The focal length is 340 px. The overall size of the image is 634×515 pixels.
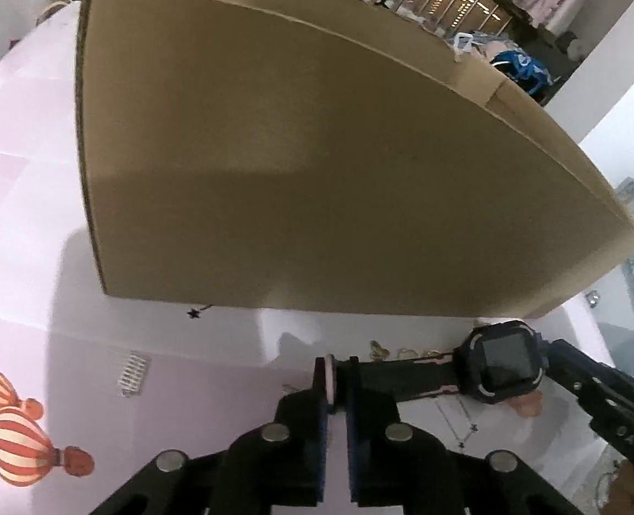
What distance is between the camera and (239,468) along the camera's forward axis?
0.06 meters

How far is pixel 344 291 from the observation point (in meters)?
0.13

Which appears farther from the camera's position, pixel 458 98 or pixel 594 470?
pixel 594 470

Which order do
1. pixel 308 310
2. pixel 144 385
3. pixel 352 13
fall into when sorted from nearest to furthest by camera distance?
pixel 144 385
pixel 308 310
pixel 352 13

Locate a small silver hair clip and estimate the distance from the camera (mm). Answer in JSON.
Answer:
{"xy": [132, 373], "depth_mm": 93}

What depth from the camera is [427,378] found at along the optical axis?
13.1cm

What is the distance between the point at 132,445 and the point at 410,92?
120 millimetres

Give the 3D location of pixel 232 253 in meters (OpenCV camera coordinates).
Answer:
(-0.026, -0.001, 0.101)

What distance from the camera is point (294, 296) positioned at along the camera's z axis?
12.7 centimetres

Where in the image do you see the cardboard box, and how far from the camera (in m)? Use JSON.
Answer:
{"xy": [312, 177], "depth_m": 0.081}

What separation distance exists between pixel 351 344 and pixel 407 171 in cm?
7.9

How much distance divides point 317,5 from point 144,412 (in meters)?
0.28

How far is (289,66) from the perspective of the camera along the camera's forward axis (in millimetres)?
57

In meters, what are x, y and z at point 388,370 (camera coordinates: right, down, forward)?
(0.028, 0.044, 0.125)

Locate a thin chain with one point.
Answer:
[461, 425]

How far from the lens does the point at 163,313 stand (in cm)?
11.1

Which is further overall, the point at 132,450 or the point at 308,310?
the point at 308,310

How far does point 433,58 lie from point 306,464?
312mm

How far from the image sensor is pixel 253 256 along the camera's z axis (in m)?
0.10

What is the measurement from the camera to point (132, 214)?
0.08 metres
